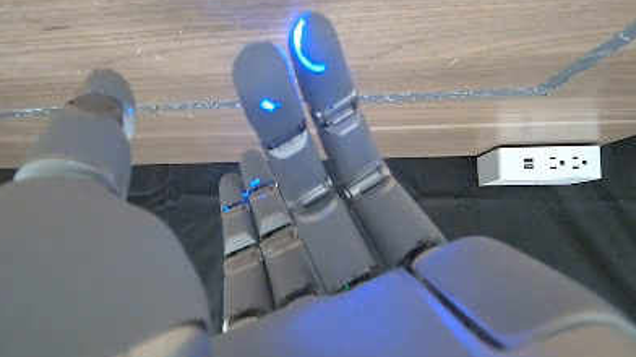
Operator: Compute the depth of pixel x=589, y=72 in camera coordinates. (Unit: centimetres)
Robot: about 30.7 cm
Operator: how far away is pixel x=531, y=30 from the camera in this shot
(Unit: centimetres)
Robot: about 24.1 cm
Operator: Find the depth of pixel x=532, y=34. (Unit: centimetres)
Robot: about 24.6 cm
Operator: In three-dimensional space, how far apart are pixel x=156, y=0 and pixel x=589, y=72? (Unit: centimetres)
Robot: about 31.6 cm
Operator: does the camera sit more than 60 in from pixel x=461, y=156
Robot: no
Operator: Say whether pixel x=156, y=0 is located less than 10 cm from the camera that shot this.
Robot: no
